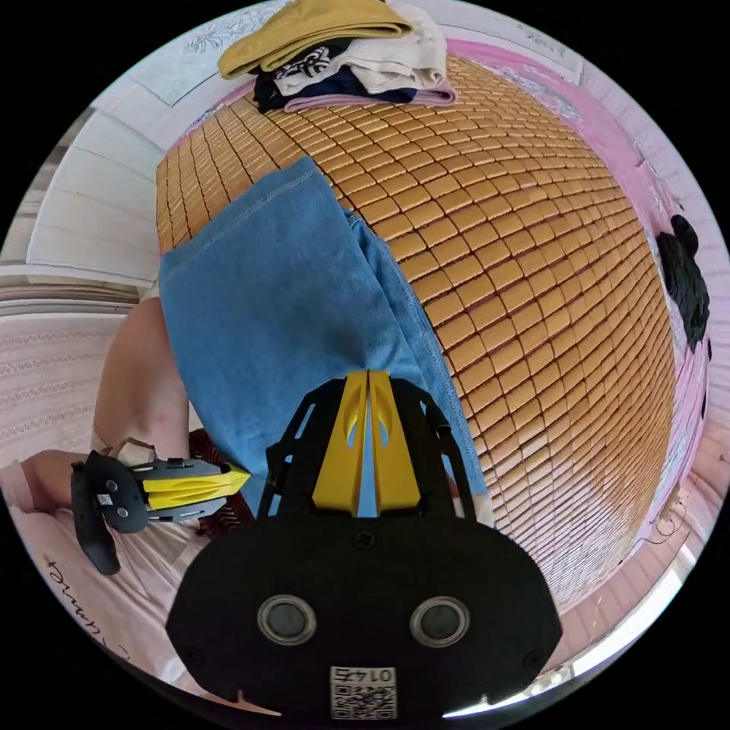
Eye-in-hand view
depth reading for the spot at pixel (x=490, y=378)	19.5 cm
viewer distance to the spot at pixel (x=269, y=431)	20.3 cm
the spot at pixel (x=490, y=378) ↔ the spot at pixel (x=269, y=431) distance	23.3 cm
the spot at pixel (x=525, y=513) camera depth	21.1 cm
